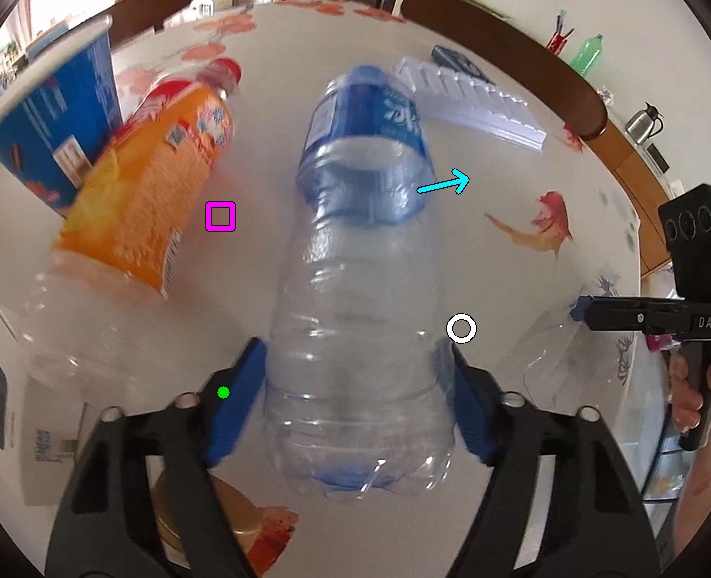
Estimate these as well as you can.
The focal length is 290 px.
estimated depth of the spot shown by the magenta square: 5.6 in
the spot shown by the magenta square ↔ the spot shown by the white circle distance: 5.7 in
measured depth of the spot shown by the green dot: 3.0 in
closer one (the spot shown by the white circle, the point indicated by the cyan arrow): The spot shown by the white circle
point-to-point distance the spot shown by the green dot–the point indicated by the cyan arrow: 8.0 in
